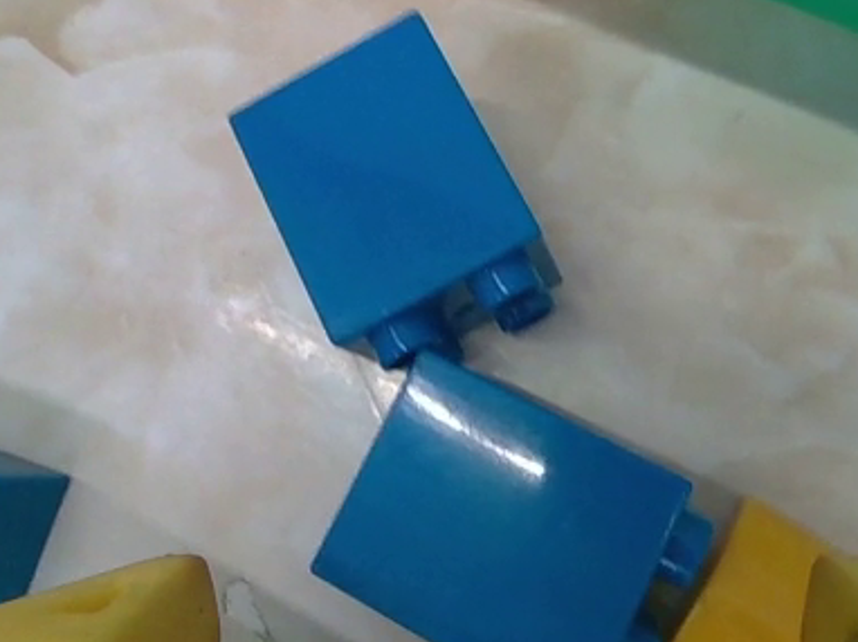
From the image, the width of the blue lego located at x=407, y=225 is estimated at 31mm.
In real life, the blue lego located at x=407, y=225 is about 46mm long.
